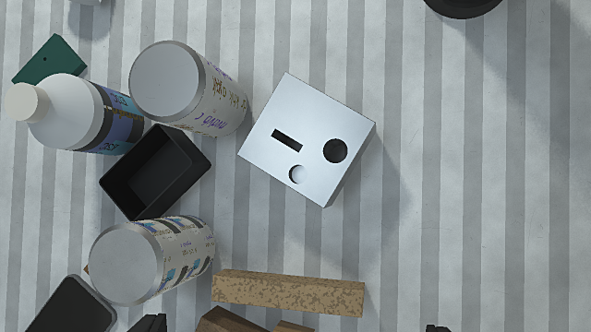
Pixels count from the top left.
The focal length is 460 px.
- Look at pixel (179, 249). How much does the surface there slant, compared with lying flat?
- 90 deg
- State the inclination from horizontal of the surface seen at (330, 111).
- 0 deg
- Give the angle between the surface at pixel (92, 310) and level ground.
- 0 deg
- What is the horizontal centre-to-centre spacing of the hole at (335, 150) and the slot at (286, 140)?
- 43 millimeters
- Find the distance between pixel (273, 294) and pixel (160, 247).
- 120 millimeters
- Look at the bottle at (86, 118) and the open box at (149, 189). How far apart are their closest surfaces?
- 14 millimeters
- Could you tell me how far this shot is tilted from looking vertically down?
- 11 deg
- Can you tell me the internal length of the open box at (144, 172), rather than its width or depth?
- 82 millimeters
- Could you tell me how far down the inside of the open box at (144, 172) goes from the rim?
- 48 millimeters
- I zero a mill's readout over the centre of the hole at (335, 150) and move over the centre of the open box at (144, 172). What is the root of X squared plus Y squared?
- 184 millimeters
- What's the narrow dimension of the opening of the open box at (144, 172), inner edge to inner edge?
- 52 millimeters
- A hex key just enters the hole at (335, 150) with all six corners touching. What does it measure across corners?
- 21 millimeters
